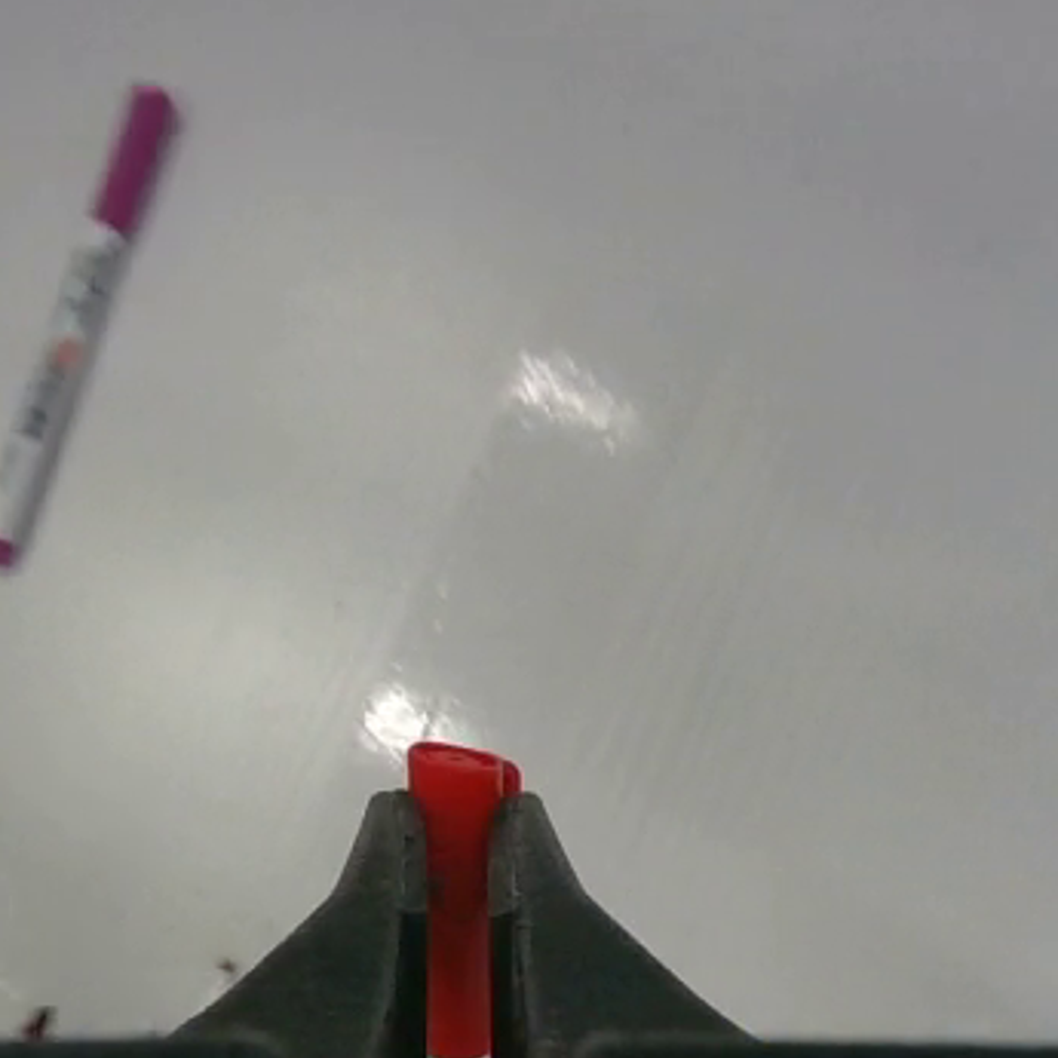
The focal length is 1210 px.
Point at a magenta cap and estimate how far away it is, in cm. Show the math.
Pixel: (133, 164)
Opposite edges: (113, 227), (159, 91)
Span in pixels = sqrt((159 - 113)^2 + (227 - 91)^2) = 144 px
True span: about 4.0 cm
Distance = focal length * true span / span in pixels = 1210 * 4.0 / 144 = 33.6 cm
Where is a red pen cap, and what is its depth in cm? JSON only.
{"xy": [455, 890], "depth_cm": 12.1}
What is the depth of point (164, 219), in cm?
33.0
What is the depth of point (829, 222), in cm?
29.2
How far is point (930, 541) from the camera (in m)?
0.279
